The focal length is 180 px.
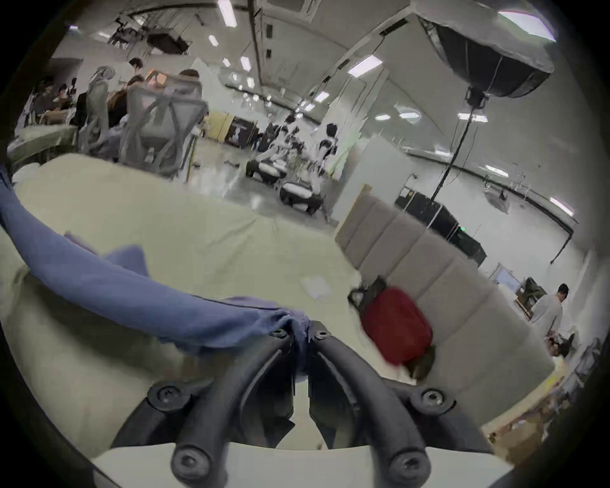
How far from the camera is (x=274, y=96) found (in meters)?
5.461

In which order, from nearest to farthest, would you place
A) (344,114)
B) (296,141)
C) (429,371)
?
(429,371)
(296,141)
(344,114)

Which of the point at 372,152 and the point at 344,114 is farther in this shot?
the point at 344,114

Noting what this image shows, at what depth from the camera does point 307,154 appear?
2.464 metres

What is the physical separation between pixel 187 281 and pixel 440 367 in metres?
0.675

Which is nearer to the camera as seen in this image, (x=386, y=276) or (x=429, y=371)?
(x=429, y=371)

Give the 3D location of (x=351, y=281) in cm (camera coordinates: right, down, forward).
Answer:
(18.3, 14.9, 69.5)

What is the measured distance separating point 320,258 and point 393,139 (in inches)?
294.13

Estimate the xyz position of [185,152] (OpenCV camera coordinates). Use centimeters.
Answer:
(-90.2, -68.8, 104.8)

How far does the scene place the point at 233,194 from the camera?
7.426 ft

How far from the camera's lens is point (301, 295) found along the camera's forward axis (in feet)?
1.668

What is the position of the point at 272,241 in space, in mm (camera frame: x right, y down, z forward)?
(-128, -9, 698)

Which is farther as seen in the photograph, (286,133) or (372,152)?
(286,133)

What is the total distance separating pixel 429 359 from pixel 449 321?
11.8 cm

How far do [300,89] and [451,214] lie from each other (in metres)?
6.740

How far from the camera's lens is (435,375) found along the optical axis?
1.018 feet

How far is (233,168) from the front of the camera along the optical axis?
343.9 cm

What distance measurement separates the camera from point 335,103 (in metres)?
4.413

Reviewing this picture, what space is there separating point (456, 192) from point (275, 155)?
568.2 cm

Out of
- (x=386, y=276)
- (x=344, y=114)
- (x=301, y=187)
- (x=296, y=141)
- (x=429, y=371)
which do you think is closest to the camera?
(x=429, y=371)

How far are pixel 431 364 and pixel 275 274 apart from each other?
523 millimetres

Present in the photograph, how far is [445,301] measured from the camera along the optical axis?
0.395 metres

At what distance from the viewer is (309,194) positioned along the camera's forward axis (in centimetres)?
275.6
